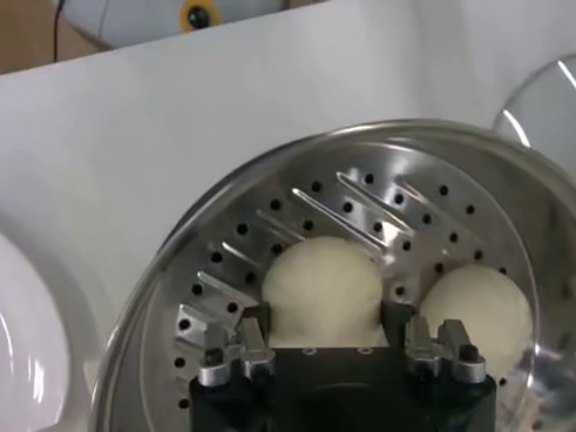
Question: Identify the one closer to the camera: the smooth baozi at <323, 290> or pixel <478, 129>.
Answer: pixel <478, 129>

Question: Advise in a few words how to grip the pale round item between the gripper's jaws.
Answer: Gently, without squashing it

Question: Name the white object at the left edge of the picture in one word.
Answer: Plate

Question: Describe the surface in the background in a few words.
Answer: Plain white tabletop

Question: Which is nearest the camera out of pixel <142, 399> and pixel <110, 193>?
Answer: pixel <142, 399>

